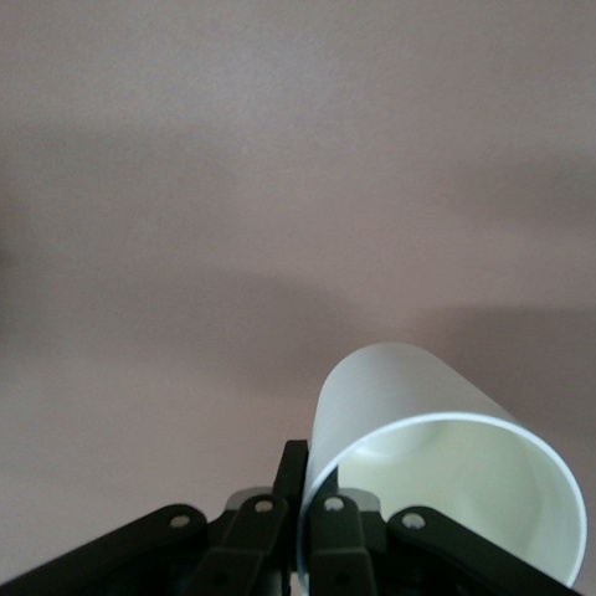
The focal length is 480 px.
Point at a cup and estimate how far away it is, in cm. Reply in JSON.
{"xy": [412, 435], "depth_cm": 22.3}
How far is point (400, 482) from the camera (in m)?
0.209
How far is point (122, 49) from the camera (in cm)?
25.7
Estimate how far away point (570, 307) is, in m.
0.253
